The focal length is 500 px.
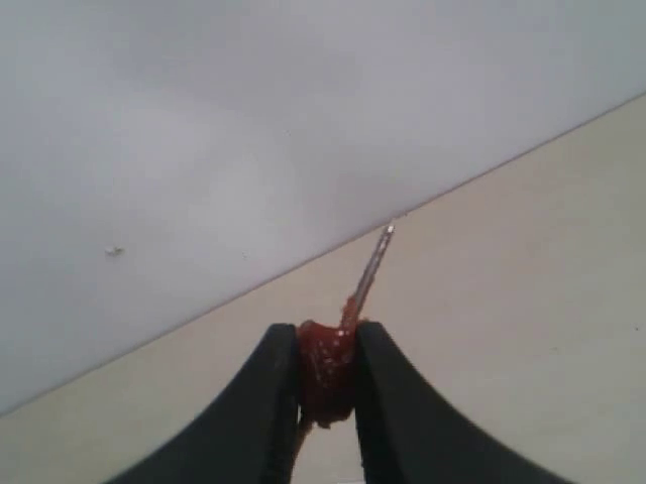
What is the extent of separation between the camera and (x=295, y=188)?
16.51 inches

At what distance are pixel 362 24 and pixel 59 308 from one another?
0.439 meters

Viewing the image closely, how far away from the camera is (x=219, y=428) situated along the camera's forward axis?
7.5 cm

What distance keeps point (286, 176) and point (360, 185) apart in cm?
6.3

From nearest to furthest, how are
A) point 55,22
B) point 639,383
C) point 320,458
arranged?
1. point 639,383
2. point 55,22
3. point 320,458

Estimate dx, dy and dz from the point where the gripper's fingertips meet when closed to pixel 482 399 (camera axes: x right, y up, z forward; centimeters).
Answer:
(9.8, -7.6, 18.9)

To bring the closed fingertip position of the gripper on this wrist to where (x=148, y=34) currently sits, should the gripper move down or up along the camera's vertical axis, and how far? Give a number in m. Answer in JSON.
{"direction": "up", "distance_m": 0.152}

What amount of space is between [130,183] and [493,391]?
0.313 meters

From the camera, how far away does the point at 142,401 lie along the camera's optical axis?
0.526m

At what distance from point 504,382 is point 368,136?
19.5cm

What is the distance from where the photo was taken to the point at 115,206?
43.1cm

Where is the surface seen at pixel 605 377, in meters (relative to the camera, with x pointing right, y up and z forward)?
(0.155, -0.085, 0.274)

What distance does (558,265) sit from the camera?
328 mm

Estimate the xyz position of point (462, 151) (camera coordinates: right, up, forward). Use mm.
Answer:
(112, 56, 394)

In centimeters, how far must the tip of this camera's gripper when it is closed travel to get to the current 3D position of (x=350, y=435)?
25.9

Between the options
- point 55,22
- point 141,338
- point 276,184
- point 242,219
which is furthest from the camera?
point 141,338

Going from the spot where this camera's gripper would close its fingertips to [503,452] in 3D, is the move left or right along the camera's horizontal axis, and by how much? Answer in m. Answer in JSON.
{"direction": "right", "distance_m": 0.023}

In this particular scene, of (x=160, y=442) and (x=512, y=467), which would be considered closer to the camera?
(x=512, y=467)

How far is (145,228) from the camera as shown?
1.484 ft

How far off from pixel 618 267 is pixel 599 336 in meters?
0.046

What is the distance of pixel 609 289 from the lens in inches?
11.79

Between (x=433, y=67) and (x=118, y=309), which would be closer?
(x=433, y=67)

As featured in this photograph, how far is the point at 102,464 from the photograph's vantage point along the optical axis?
50.7 cm

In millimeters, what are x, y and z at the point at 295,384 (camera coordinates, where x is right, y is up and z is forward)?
(-6, -35, 108)

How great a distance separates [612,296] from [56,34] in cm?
37.5

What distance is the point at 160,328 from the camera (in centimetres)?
57.2

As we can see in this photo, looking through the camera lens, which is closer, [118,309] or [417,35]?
[417,35]
